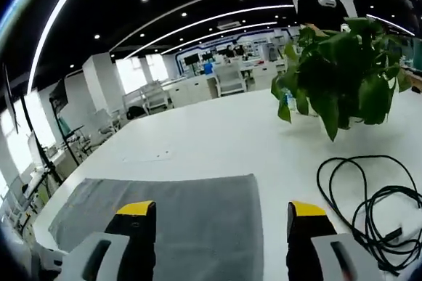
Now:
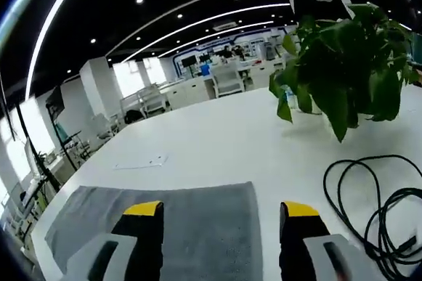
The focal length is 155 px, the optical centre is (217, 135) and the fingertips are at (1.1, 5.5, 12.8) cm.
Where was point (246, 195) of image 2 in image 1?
[249, 186]
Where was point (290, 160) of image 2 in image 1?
[287, 157]
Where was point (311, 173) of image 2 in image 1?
[306, 169]
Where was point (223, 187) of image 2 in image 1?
[228, 178]
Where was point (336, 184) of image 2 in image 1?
[328, 178]
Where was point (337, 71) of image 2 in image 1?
[332, 79]
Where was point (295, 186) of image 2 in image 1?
[291, 180]
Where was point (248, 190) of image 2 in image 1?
[250, 181]
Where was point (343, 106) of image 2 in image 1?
[335, 111]
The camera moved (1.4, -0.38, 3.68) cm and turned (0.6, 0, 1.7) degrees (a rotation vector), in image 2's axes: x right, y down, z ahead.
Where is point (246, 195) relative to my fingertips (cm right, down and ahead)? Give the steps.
In image 1: (249, 186)
Lens distortion: small
With the camera's turn undone = (249, 186) rotated by (-0.6, 0, -1.7) degrees = (251, 187)
Disparity in y = 187 - 195 = -8 px, too small to triangulate
Depth ~ 25.4 cm
Right of the camera ~ 5.2 cm
Down from the camera ~ 10.5 cm
From the fingertips = (right, down, depth) - fingertips = (5.2, 10.5, 25.4) - (1.1, 5.5, 12.8) = (4.1, 5.0, 12.6) cm
Would the fingertips close on that exact spot? no
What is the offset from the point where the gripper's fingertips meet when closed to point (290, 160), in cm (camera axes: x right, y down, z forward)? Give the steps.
In image 1: (287, 157)
Lens distortion: small
With the camera's turn undone = (287, 157) rotated by (-0.6, 0, -1.7) degrees = (288, 157)
Disparity in y = 157 - 160 = -3 px, too small to triangulate
Depth ~ 29.2 cm
Right of the camera ~ 15.1 cm
Down from the camera ~ 5.2 cm
From the fingertips = (right, down, depth) - fingertips = (15.1, 5.2, 29.2) - (1.1, 5.5, 12.8) = (14.0, -0.3, 16.4) cm
Would the fingertips close on that exact spot? no
